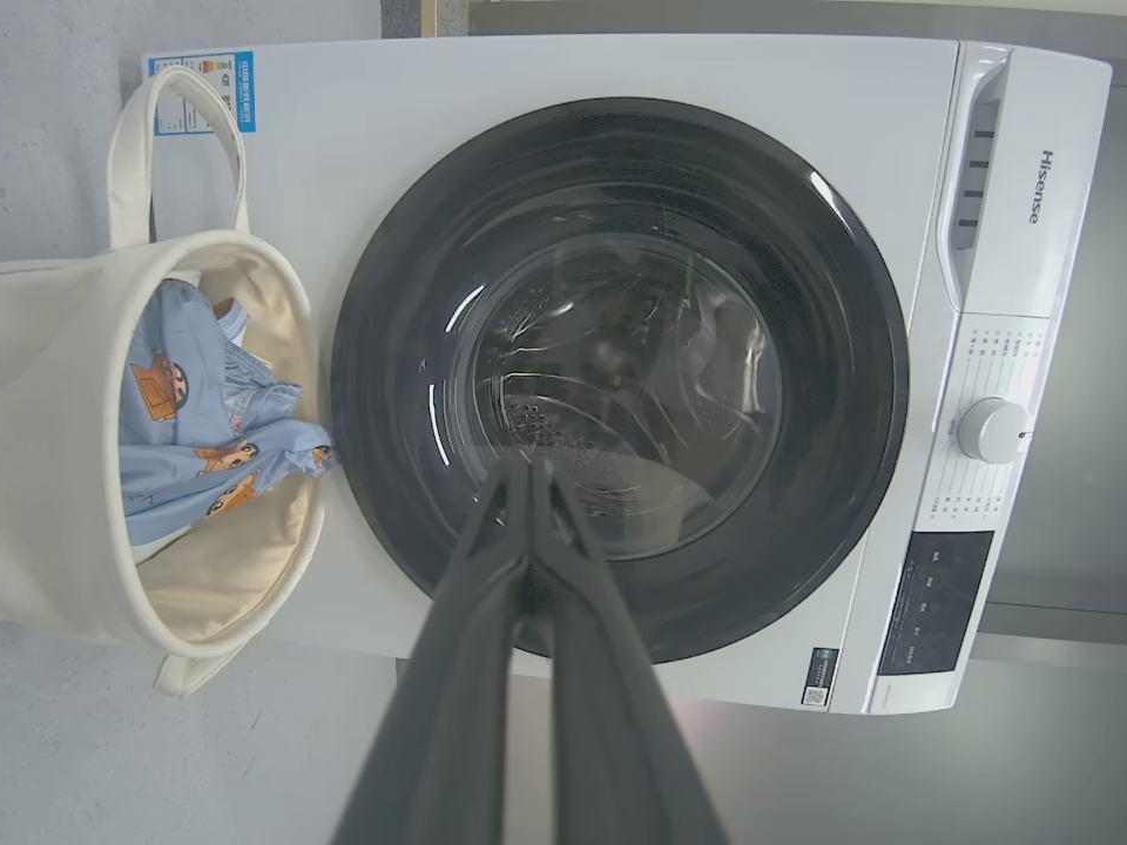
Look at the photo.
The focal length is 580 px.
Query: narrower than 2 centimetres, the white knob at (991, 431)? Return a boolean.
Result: False
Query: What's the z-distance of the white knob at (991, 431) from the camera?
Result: About 47.0 centimetres.
